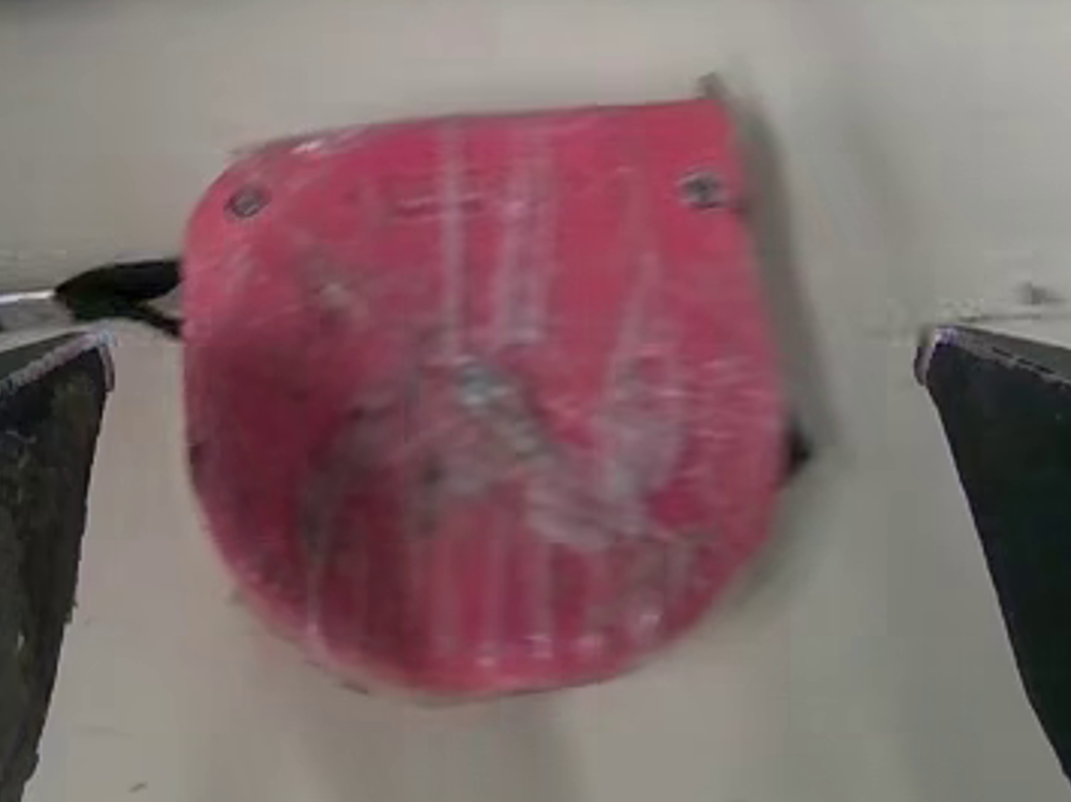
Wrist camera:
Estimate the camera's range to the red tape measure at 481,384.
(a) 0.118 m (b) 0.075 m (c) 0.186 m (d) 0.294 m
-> (a) 0.118 m
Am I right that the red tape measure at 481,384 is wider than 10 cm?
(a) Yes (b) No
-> (b) No
